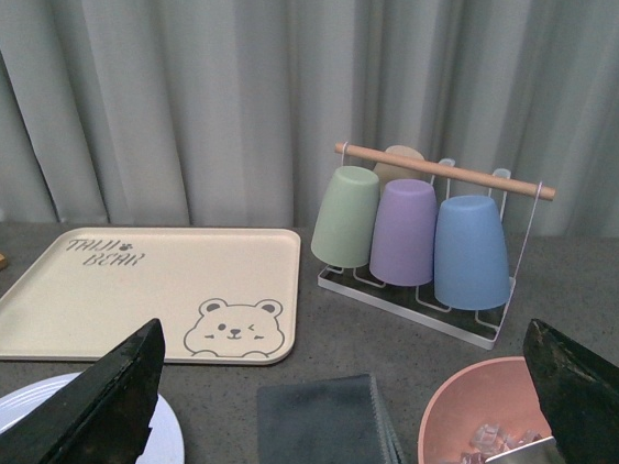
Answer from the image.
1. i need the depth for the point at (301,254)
That's 66.3 cm.
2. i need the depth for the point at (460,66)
That's 64.4 cm.
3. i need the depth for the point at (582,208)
That's 71.6 cm.
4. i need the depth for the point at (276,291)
That's 57.8 cm.
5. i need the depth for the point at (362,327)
That's 52.4 cm.
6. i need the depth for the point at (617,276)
That's 61.5 cm.
